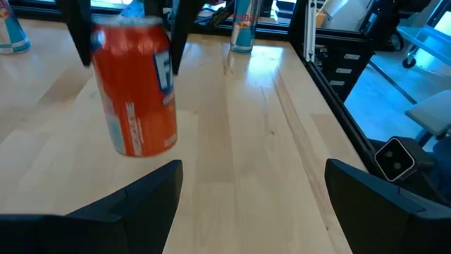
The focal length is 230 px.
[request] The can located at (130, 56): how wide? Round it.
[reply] 5 centimeters
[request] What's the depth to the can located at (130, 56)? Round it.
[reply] 15 centimeters
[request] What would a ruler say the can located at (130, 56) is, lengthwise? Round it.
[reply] 11 centimeters
